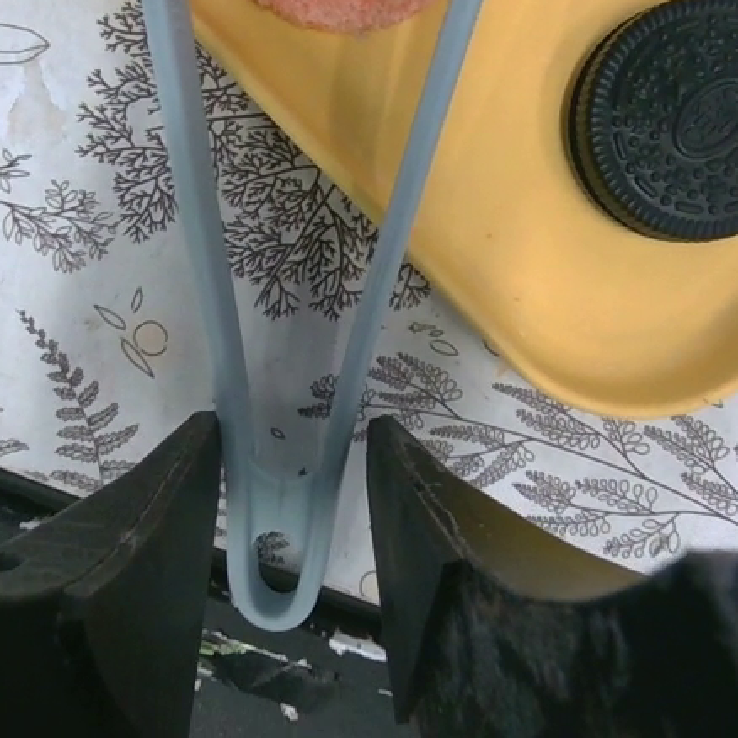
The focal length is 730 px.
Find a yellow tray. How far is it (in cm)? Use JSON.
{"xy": [519, 268], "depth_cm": 14.9}
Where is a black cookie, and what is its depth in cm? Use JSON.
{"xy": [703, 115], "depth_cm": 13.3}
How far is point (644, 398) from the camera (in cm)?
14.1
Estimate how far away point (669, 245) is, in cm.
14.7
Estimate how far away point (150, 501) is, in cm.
9.6
